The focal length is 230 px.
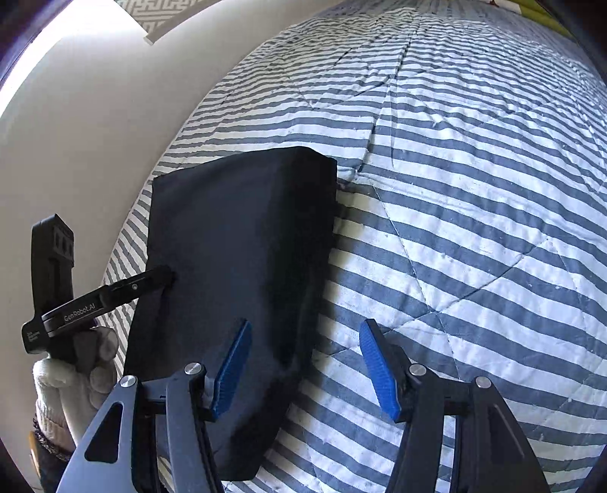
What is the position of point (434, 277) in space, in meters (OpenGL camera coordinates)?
(0.080, -0.011, -0.128)

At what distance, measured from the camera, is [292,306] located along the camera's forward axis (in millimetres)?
143

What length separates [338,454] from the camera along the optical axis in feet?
0.372

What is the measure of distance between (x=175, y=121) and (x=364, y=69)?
38.5cm

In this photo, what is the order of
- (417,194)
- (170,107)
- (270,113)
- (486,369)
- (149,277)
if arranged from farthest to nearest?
(170,107), (270,113), (149,277), (417,194), (486,369)

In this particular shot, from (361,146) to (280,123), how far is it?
0.384 ft

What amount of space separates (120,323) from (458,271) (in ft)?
1.392

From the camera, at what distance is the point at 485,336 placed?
102 mm

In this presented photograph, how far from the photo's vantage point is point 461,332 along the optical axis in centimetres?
11.0

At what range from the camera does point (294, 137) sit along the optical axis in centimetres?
22.2

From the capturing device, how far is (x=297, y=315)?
0.144 m

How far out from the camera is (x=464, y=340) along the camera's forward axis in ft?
0.354

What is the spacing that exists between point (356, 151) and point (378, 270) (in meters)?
0.107

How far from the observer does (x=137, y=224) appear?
334mm

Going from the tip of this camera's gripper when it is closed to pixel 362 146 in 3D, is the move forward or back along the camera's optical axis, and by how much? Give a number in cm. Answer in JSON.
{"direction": "forward", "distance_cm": 5.2}

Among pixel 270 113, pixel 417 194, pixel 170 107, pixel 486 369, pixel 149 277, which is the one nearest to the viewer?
pixel 486 369

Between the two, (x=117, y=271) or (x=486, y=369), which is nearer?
(x=486, y=369)

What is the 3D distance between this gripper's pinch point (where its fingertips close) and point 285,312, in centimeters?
1.8

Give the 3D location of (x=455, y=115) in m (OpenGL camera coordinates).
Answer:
(0.140, 0.133, -0.151)

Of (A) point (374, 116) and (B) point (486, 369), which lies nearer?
(B) point (486, 369)

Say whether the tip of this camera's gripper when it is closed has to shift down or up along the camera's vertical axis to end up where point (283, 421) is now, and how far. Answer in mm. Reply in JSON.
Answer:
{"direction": "down", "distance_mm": 77}

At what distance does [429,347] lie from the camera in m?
0.116

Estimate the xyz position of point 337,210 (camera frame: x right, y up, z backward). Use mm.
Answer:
(25, 37, -172)

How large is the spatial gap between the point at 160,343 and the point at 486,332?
274mm

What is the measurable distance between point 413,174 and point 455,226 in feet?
0.170

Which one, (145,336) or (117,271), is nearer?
(145,336)

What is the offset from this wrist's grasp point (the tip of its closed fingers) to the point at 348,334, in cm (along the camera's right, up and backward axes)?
(2.7, -1.0, -1.1)
